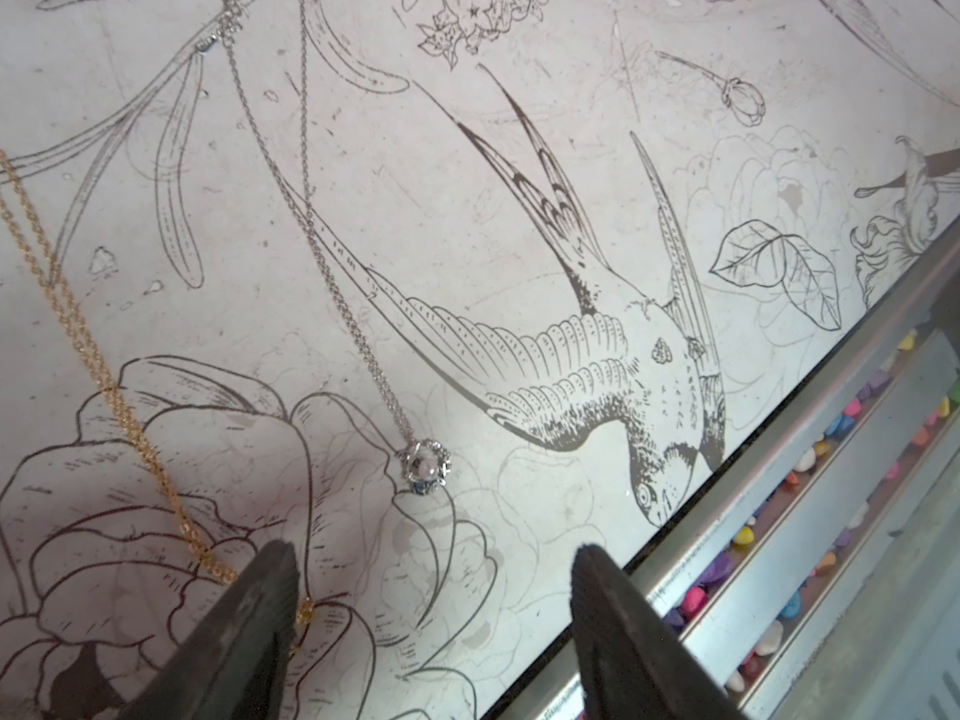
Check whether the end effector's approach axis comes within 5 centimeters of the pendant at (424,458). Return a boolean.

True

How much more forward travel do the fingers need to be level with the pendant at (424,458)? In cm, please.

I'd say 4.7 centimeters.

